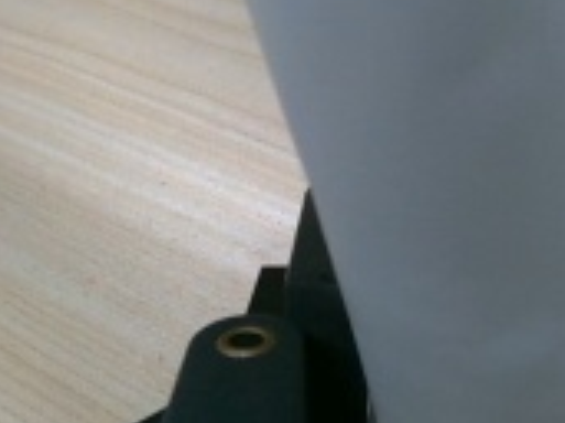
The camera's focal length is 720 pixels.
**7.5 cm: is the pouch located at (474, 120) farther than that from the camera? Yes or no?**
No.

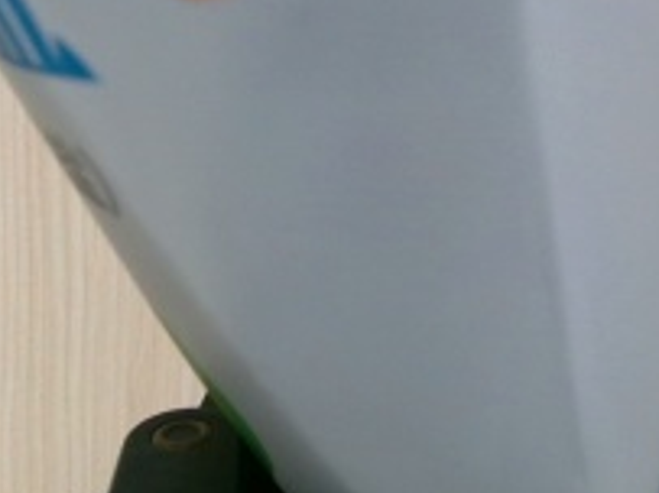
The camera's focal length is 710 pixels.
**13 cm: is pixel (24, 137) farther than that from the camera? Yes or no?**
Yes.

